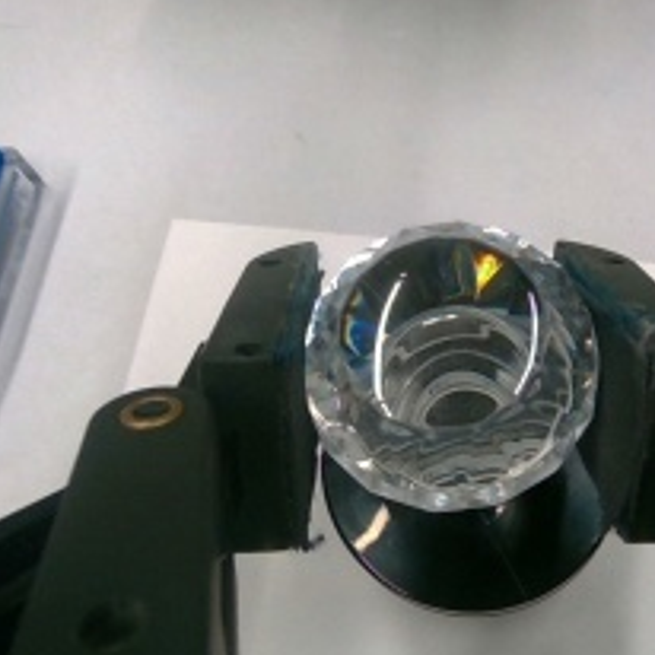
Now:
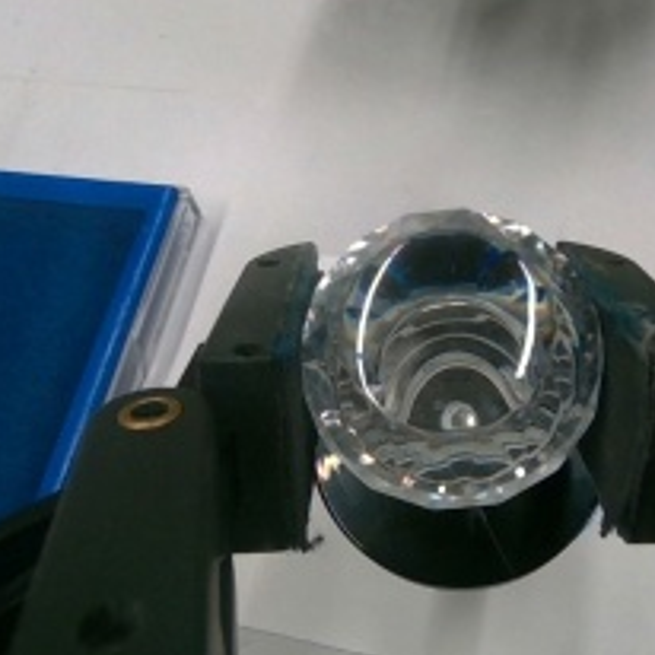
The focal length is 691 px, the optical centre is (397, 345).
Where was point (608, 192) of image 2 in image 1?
[545, 126]
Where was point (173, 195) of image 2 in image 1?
out of view
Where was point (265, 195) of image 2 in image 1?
[123, 153]
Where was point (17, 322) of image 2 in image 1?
out of view
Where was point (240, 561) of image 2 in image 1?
hidden
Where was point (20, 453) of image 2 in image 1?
out of view
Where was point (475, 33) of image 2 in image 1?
out of view
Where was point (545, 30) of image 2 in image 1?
out of view
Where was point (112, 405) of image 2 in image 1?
on the gripper
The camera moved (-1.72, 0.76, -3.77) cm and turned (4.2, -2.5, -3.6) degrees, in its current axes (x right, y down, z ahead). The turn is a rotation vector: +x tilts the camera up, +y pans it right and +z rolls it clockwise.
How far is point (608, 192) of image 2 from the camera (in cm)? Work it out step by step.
Same point in image 1: (545, 126)
Lens distortion: small
Without the rotation = (545, 126) rotated by (-4.2, 2.5, 3.6) degrees = (585, 189)
Parallax in x = 585 − 608 = -23 px
Pixels from centre = 585 − 397 = 188 px
Depth = (focal length × move right − pixels from centre × move ahead) ÷ parallax = (691 × (-1.72) − 188 × (-3.77)) ÷ (-23) = (-1188.52 − (-708.76)) ÷ (-23) = -479.76 ÷ (-23) = 20.9 cm
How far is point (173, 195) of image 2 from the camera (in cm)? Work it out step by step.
Same point in image 1: out of view, so can't triangulate
Depth by eye ≈ 20.1 cm
